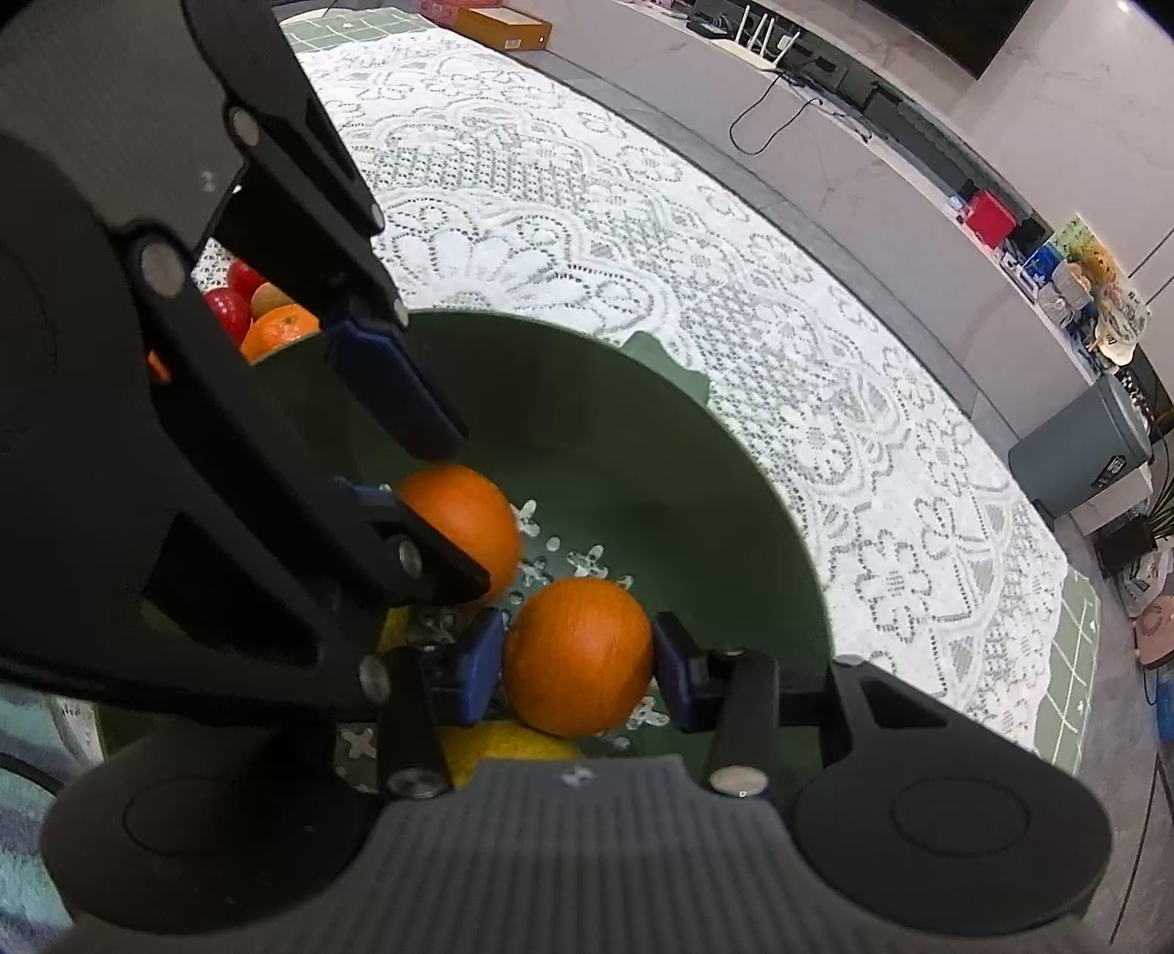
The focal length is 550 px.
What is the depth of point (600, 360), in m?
0.170
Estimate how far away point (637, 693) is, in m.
0.127
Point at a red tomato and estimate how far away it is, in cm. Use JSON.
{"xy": [234, 310], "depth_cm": 20.3}
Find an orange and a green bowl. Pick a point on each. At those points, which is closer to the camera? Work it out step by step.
Orange: at (577, 674), depth ≈ 12.2 cm
Green bowl: at (621, 461), depth ≈ 19.0 cm
Comparison: 12.2 < 19.0
Closer to the camera: orange
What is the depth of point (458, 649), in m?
0.108
